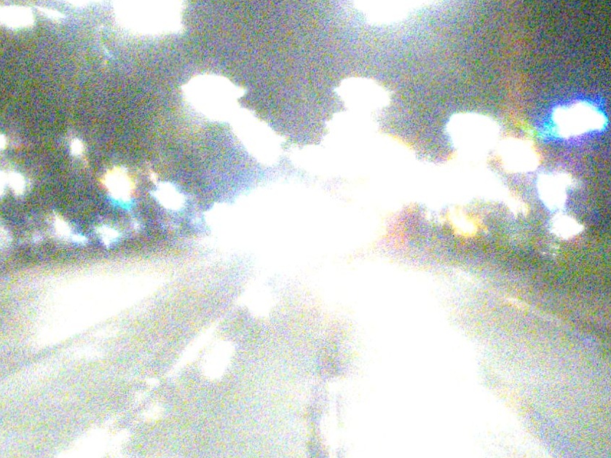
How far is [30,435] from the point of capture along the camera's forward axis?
16.1 m

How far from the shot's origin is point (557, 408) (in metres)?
18.9

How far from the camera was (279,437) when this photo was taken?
16.2 metres

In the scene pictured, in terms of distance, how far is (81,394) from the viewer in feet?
63.0

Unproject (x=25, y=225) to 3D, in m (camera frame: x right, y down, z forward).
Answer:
(-7.06, -0.09, 62.97)

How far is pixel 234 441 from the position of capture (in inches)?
623

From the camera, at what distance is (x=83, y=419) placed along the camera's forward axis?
1754 centimetres

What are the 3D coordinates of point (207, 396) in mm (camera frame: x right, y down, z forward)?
(-745, 1263, 18952)

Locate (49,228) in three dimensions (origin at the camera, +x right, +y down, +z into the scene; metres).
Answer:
(-7.44, -0.02, 72.47)

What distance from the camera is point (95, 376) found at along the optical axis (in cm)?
2132

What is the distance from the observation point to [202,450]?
1491 centimetres

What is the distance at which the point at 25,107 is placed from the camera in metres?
69.8
